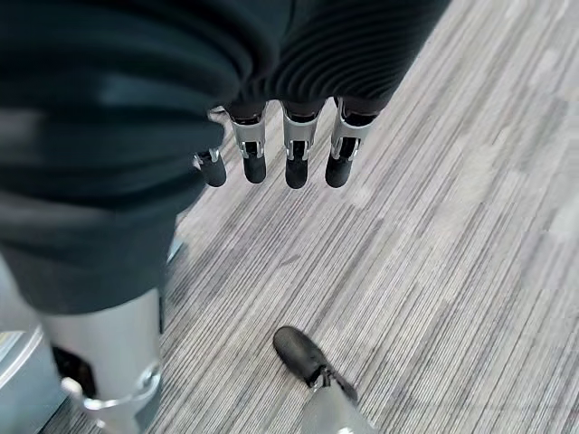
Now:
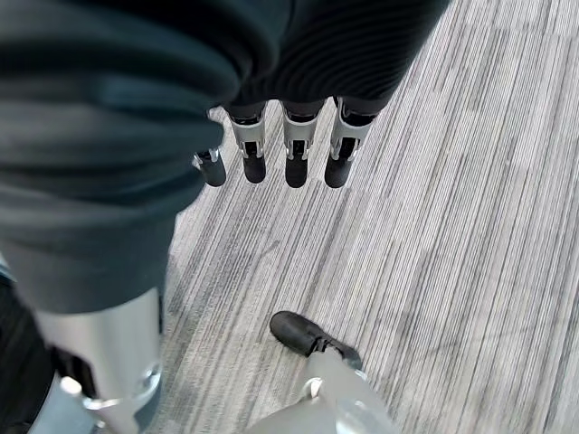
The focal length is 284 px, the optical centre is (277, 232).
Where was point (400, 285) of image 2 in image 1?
[414, 330]
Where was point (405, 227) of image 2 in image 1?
[431, 273]
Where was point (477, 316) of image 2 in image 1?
[484, 380]
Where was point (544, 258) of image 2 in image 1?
[561, 336]
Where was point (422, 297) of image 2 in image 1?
[434, 349]
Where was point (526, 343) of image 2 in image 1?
[526, 419]
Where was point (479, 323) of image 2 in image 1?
[485, 388]
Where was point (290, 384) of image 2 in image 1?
[279, 408]
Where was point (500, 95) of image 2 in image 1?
[548, 166]
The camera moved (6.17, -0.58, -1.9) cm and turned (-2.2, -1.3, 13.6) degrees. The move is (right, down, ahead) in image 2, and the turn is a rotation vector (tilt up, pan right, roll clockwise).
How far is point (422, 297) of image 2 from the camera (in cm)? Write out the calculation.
In image 1: (434, 349)
Lens distortion: small
Corrected for the turn = (434, 349) rotated by (2.2, 1.3, -13.6) degrees = (462, 297)
Disparity in x = 462 - 422 = 40 px
Pixels from centre = 462 - 277 = 185 px
Depth = (focal length · move right - pixels from centre · move ahead) / disparity = (284 · 6.17 - 185 · (-1.9)) / 40 = (1752.28 - (-351.5)) / 40 = 2103.78 / 40 = 52.6 cm
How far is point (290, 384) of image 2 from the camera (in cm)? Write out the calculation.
In image 1: (279, 408)
Lens distortion: small
Corrected for the turn = (279, 408) rotated by (2.2, 1.3, -13.6) degrees = (324, 388)
Disparity in x = 324 - 290 = 34 px
Pixels from centre = 324 - 277 = 47 px
Depth = (focal length · move right - pixels from centre · move ahead) / disparity = (284 · 6.17 - 47 · (-1.9)) / 34 = (1752.28 - (-89.3)) / 34 = 1841.58 / 34 = 54.2 cm
